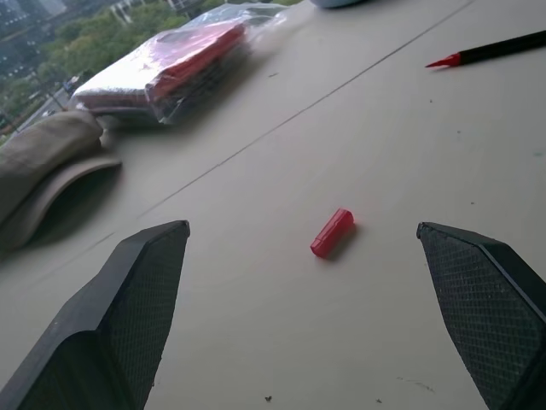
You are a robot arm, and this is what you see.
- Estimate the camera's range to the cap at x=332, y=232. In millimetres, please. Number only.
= 186
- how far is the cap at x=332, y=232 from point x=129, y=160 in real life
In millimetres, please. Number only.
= 293
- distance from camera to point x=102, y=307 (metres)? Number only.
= 0.059
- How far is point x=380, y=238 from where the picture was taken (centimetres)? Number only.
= 18.4
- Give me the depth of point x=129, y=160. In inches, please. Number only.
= 15.4
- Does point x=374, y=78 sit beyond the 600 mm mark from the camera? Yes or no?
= No
